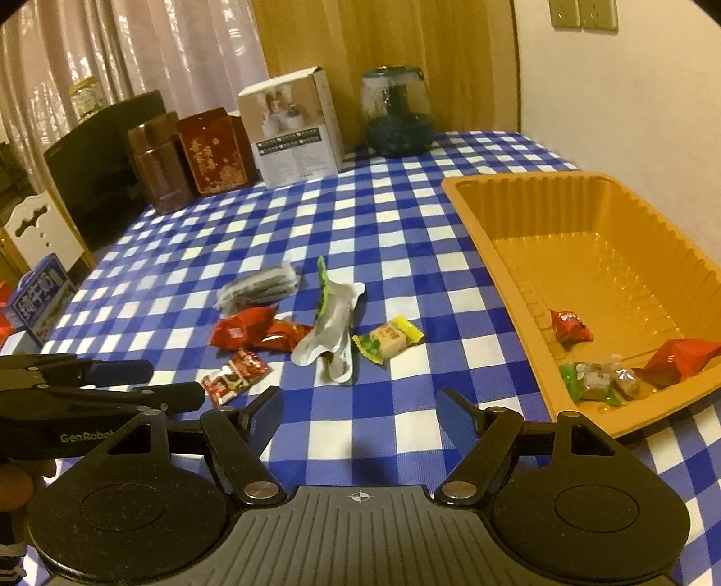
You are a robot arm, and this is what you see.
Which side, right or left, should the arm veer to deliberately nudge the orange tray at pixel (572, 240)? Right.
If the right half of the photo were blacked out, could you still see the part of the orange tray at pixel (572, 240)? No.
